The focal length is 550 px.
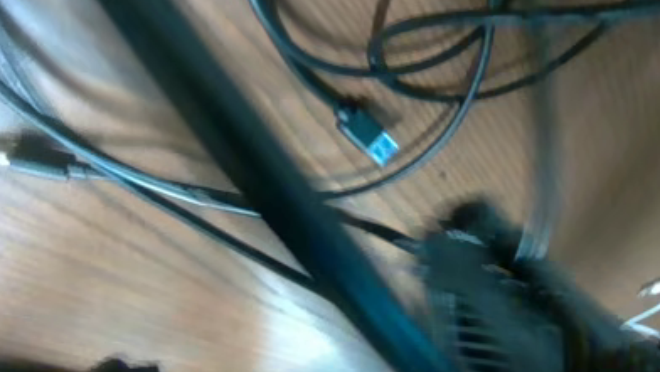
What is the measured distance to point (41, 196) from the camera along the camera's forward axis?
9.16 inches

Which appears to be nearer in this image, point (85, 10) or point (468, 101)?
point (85, 10)

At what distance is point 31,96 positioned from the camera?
0.651 feet

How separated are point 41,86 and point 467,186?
21.6 cm

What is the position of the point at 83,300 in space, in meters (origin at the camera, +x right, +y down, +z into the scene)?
(-0.127, 0.059, 0.290)

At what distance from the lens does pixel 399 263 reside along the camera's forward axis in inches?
13.93

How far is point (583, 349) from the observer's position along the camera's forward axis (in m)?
0.12

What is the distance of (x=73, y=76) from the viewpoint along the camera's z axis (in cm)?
19.7

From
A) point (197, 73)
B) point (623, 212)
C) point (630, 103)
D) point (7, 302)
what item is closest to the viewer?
point (197, 73)

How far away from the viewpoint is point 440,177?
0.981 ft

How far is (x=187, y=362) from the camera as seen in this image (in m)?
0.37

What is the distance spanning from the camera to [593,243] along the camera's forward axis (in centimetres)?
41.9

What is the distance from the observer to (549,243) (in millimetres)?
397

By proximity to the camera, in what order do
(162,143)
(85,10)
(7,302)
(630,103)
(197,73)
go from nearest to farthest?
1. (85,10)
2. (197,73)
3. (162,143)
4. (7,302)
5. (630,103)

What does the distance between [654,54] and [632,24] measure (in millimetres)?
32

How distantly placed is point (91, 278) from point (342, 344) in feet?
0.67

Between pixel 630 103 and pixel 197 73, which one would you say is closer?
pixel 197 73

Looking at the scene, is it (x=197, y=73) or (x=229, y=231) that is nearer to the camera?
(x=197, y=73)

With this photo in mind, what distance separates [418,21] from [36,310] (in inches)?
9.30

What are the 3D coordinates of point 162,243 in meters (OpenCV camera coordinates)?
(-0.082, 0.028, 0.276)

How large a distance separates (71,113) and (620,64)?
25.6 cm

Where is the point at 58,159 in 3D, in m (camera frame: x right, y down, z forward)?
(-0.105, -0.010, 0.218)

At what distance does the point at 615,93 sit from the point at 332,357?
0.914 ft
